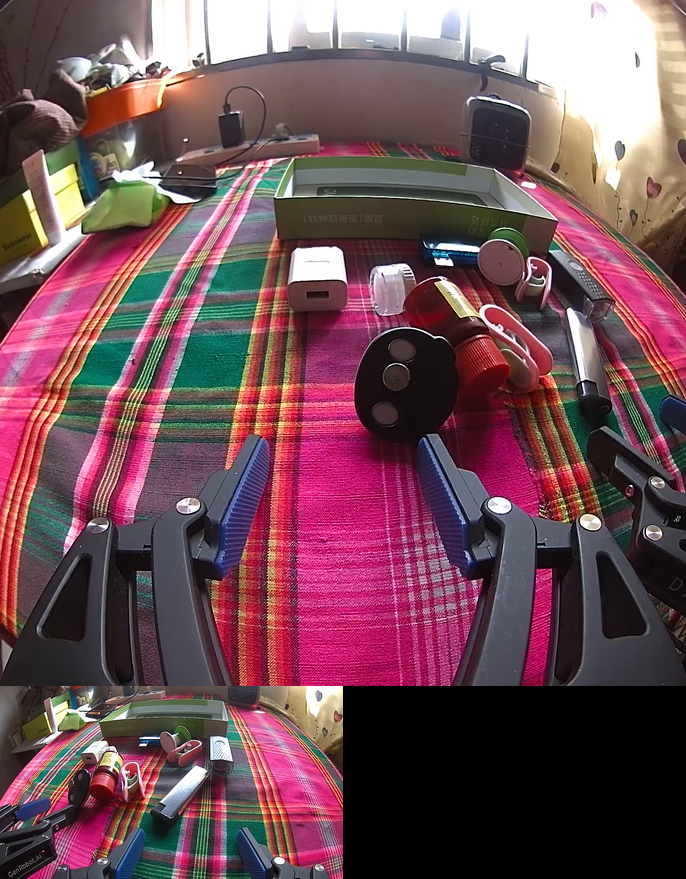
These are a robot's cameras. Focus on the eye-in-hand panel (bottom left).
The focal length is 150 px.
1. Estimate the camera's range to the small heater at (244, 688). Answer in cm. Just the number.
38
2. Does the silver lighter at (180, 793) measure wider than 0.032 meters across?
no
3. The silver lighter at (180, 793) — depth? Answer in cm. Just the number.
14
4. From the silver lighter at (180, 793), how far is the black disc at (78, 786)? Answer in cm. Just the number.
12
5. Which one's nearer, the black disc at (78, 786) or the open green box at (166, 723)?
black disc
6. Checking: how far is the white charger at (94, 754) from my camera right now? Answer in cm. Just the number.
19
